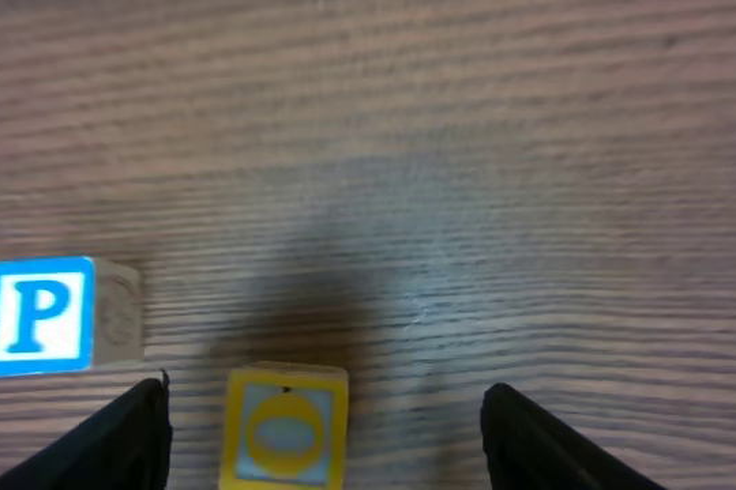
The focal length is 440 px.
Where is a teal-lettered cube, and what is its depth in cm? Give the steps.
Position in the image: (60, 301)
Endpoints: (54, 257), (61, 371)
Size in the image = √((61 − 54)² + (371 − 257)²) = 114 px
Actual size ≈ 3.0 cm
Depth = focal length × actual size / size in the image = 440 × 3.0 / 114 = 11.6 cm
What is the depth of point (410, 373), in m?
0.14
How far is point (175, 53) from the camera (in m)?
0.16
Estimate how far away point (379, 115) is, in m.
0.15
